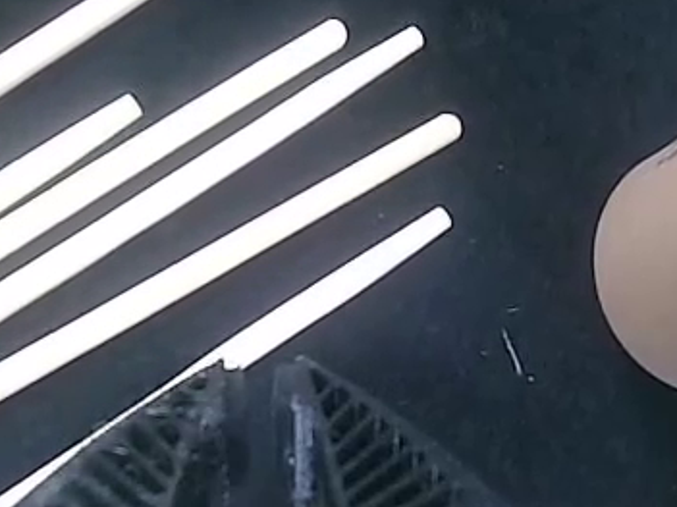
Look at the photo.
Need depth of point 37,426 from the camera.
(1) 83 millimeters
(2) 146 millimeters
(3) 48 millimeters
2
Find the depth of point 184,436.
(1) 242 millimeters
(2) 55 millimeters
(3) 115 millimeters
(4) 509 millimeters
3
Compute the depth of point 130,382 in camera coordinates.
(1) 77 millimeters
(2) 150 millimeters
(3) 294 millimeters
2
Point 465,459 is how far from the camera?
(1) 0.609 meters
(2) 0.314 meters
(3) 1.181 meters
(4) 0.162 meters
4
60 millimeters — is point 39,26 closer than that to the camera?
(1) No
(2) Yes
1
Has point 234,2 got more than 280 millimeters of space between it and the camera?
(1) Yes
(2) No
2
